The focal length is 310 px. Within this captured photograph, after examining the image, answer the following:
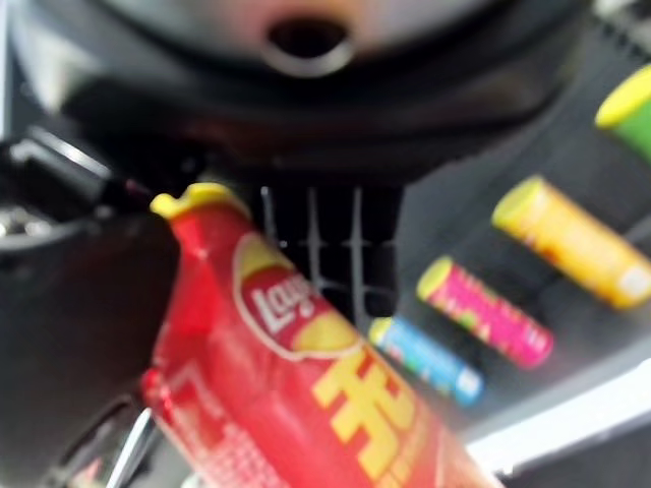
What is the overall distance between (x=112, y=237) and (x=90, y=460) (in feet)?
0.182

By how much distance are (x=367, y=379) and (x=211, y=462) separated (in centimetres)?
4.5

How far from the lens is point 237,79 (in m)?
0.049

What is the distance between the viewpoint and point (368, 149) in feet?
0.209

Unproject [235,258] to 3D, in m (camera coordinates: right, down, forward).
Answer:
(-0.025, 0.001, 0.086)

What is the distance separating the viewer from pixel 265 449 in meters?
0.076

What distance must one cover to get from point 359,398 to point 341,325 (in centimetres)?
2.0

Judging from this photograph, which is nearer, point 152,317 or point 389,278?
point 152,317

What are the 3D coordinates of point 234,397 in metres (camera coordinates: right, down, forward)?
(-0.022, 0.035, 0.076)

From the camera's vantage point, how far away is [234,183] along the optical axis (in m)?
0.088

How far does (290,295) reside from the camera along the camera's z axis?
8.9 cm

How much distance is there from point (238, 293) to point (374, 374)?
4.6 centimetres

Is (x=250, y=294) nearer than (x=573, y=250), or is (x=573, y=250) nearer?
(x=250, y=294)

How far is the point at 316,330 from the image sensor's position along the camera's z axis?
3.48 inches

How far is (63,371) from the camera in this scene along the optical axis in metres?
0.054

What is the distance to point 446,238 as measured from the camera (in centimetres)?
53.4

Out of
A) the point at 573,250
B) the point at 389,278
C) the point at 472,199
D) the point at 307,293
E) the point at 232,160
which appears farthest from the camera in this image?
the point at 472,199

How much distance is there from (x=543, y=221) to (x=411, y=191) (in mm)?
211

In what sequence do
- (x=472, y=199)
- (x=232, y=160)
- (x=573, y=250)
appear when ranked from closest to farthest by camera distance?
(x=232, y=160) < (x=573, y=250) < (x=472, y=199)

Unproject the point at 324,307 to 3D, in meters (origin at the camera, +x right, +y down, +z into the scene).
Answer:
(0.000, 0.016, 0.095)

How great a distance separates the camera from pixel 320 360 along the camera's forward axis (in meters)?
0.084

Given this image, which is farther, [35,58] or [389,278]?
[389,278]

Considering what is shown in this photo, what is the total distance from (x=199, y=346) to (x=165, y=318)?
0.036 ft
